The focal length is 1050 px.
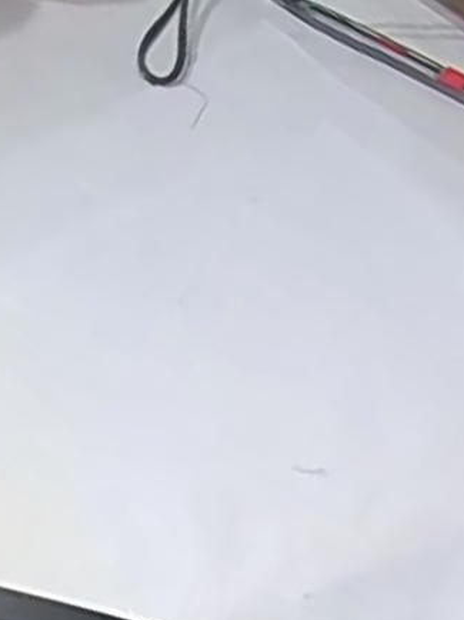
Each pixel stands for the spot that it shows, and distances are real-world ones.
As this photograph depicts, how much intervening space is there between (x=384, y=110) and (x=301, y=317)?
16.3 cm

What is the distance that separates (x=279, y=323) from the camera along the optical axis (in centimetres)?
50.8

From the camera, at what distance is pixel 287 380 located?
1.598 ft

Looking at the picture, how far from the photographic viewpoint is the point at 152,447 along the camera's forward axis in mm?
463

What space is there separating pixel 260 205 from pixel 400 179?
0.08m

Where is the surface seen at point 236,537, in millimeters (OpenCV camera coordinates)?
(2, 90, 437)

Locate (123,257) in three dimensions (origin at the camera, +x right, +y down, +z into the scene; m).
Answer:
(-0.054, -0.026, 0.523)

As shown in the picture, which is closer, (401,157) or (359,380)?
(359,380)

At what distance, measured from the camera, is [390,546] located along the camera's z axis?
43.5 cm

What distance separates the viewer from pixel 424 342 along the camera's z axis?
1.629 feet

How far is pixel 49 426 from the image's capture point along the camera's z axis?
461mm

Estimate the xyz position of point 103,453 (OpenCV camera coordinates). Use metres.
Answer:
(-0.055, 0.060, 0.458)

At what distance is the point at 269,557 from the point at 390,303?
14.2 cm

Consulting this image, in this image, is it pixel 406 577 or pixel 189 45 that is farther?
pixel 189 45

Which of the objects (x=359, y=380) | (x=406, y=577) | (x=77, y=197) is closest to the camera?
(x=406, y=577)

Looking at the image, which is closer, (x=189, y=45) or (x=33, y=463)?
(x=33, y=463)

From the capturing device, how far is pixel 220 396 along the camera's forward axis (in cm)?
48.4

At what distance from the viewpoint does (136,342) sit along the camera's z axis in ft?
1.62

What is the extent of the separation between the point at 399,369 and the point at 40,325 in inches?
6.54

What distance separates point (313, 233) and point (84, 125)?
14.7 cm

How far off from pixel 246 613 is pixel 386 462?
0.09 metres

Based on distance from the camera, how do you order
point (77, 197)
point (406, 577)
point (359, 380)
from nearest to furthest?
point (406, 577)
point (359, 380)
point (77, 197)

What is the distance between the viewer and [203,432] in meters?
0.47
